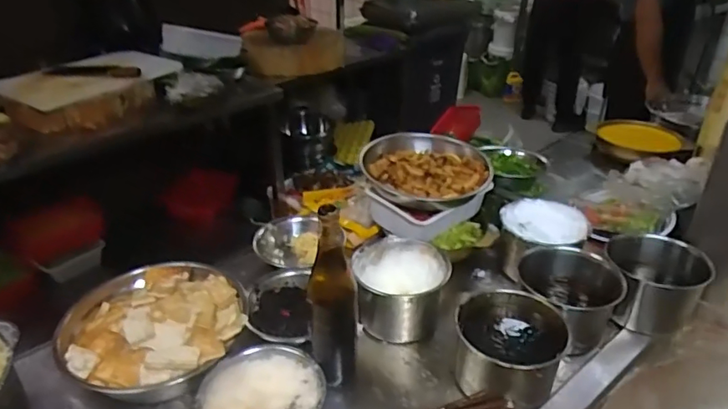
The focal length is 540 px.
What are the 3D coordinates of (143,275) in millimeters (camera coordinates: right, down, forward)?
(-350, 112, 844)

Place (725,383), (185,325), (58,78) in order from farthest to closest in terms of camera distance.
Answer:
(58,78) > (185,325) > (725,383)

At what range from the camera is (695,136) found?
4.398ft

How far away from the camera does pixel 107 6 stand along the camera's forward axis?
1.590 meters

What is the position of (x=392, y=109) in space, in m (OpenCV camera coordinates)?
(0.125, -0.423, 2.456)

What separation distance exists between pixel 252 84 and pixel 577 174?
43.88 inches

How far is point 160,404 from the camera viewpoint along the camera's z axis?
2.435 feet

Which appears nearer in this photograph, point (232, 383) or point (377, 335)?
point (232, 383)

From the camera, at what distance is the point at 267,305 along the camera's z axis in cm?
90.3

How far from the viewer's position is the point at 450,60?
2.475 m

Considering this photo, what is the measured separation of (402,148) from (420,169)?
0.200 ft

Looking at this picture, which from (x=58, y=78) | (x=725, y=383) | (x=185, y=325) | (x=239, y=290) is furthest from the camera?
(x=58, y=78)

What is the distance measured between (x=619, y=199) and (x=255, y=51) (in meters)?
1.292

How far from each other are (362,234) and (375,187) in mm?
108

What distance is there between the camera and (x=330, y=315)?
729 millimetres

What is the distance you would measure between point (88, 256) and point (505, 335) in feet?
5.592

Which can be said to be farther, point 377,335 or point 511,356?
point 377,335

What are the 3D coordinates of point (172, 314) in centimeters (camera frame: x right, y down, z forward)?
(-27.6, 15.9, 76.7)

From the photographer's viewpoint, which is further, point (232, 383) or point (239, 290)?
point (239, 290)

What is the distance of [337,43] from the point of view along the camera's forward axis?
6.700ft

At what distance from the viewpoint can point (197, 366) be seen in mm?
706

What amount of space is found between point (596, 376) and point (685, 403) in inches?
6.37

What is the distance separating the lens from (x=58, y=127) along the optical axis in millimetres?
1371
